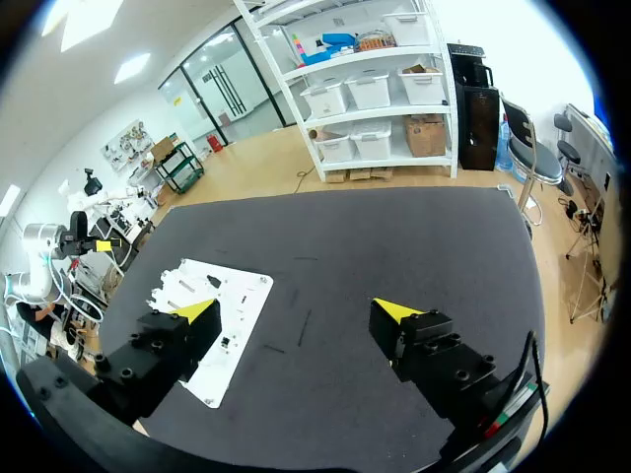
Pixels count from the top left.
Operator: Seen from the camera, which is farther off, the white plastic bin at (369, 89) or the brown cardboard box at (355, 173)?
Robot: the brown cardboard box
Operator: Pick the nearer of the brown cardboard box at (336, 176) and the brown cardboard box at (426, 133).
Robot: the brown cardboard box at (426, 133)
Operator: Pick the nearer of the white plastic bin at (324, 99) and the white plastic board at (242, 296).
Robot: the white plastic board
